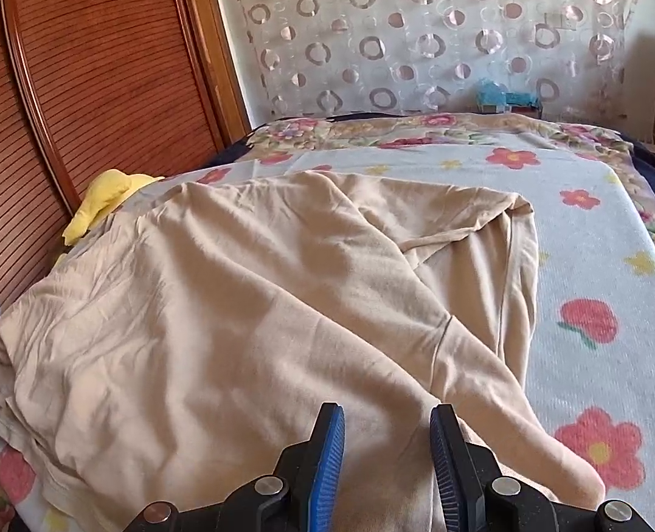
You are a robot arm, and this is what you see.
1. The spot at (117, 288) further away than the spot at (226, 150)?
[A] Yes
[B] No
B
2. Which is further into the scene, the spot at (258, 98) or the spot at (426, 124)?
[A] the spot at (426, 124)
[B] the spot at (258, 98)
B
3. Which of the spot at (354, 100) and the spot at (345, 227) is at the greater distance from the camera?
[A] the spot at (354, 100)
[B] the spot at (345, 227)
A
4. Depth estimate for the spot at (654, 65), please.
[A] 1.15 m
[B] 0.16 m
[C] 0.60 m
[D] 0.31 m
A
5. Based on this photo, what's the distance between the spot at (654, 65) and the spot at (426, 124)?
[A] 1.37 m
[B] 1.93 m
A
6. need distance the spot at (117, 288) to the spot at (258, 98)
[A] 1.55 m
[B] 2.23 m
B
